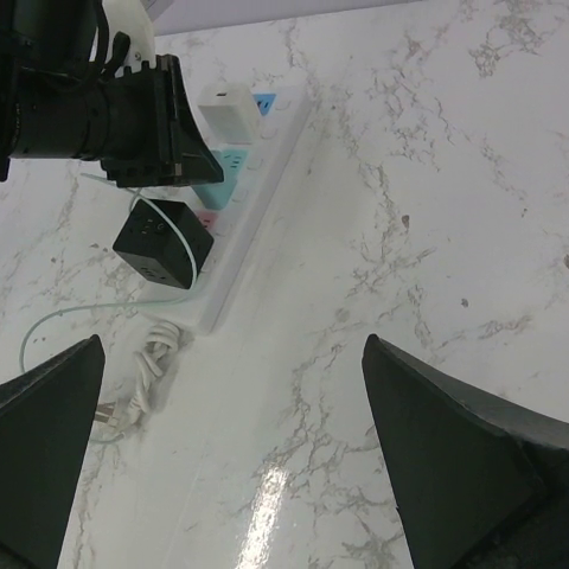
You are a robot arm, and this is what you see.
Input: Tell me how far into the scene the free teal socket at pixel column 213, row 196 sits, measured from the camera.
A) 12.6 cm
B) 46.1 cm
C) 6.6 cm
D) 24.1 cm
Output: B)
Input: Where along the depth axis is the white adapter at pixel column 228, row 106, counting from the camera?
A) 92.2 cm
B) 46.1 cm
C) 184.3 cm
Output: B)
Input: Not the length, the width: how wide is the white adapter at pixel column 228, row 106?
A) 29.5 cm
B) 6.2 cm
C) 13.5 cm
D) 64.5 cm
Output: B)
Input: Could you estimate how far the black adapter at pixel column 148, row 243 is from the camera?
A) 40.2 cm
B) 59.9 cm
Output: A)
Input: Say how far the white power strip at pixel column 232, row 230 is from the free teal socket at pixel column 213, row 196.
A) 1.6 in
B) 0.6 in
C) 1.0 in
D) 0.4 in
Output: A)
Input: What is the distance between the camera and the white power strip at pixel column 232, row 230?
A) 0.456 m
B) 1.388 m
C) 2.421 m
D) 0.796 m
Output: A)
